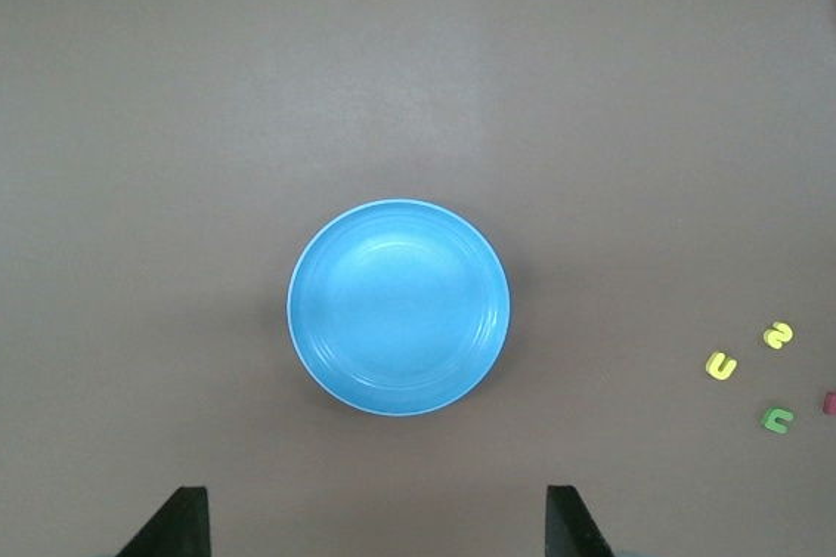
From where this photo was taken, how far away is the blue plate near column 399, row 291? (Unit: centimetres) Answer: That's 52.6 centimeters.
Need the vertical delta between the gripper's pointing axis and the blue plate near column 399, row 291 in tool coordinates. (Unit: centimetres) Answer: Jog 2.2 centimeters up.
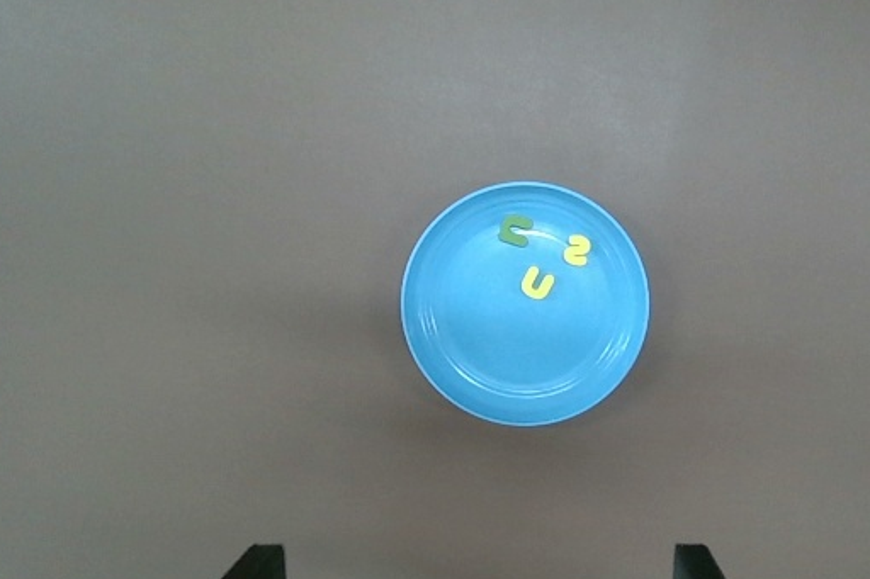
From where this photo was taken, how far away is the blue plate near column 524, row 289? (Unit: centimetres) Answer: That's 54.1 centimeters.
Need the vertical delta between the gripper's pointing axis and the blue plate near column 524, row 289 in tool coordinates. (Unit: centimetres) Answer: Jog 4.6 centimeters up.
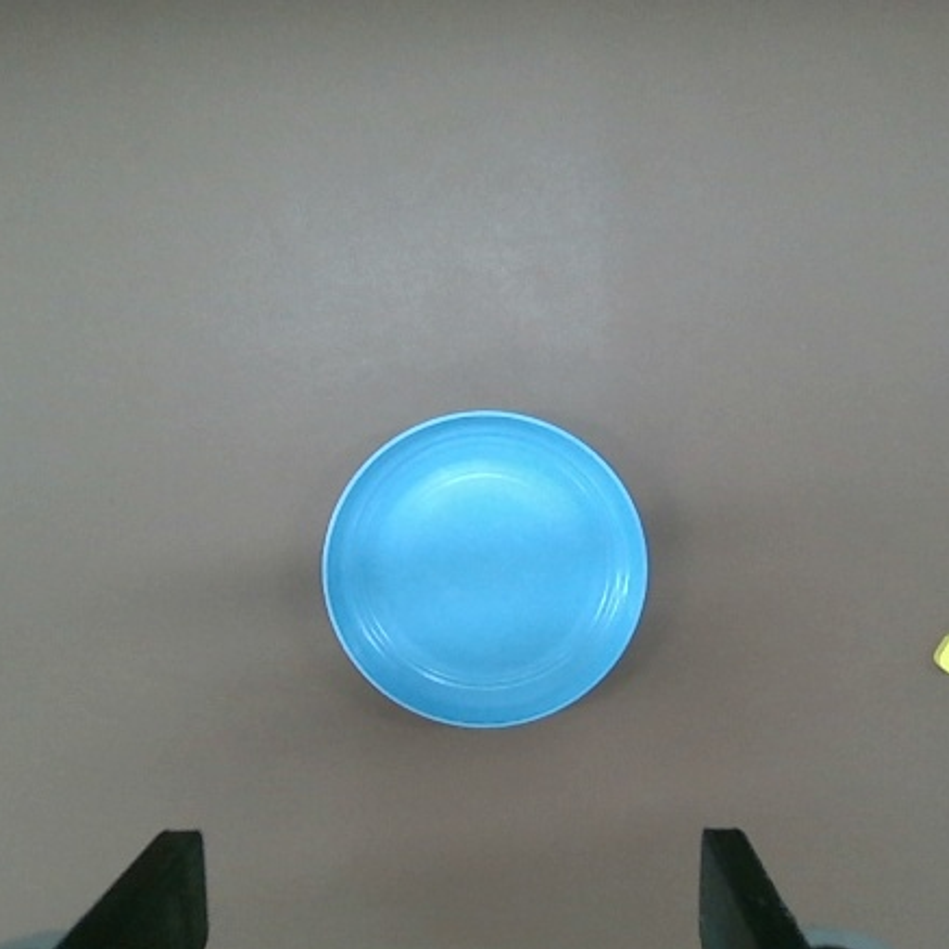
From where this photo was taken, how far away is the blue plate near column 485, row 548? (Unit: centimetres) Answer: That's 53.0 centimeters.
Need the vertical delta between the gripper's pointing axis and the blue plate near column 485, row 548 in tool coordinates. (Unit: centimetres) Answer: Jog 1.9 centimeters up.
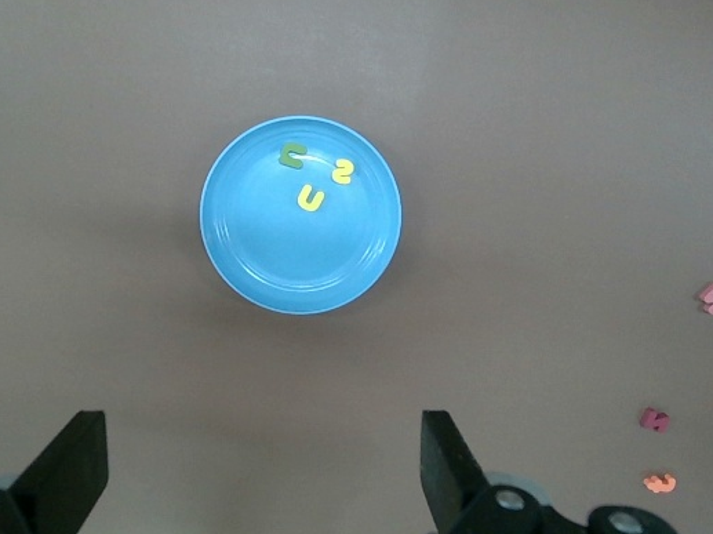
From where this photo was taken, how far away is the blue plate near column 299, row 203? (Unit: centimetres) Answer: That's 54.1 centimeters.
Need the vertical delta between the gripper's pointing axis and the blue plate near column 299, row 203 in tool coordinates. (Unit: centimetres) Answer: Jog 4.6 centimeters up.
